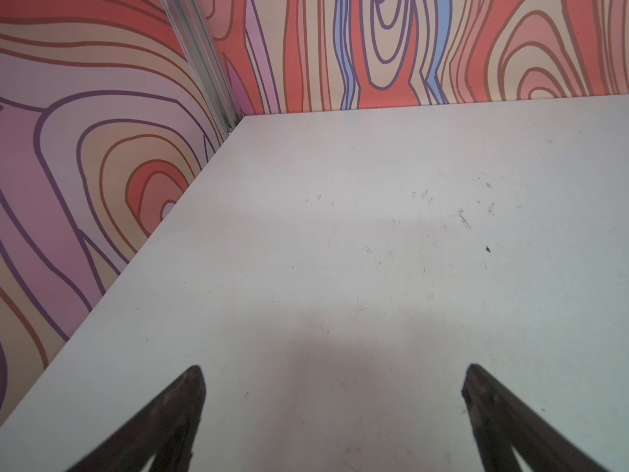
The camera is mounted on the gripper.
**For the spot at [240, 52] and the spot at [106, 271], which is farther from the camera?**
the spot at [240, 52]

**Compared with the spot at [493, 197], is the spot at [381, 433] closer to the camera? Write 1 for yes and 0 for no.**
1

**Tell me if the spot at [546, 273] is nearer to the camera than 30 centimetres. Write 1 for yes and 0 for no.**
1

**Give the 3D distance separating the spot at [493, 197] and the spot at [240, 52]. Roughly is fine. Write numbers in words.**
forty-one centimetres

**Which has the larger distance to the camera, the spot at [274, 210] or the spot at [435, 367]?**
the spot at [274, 210]

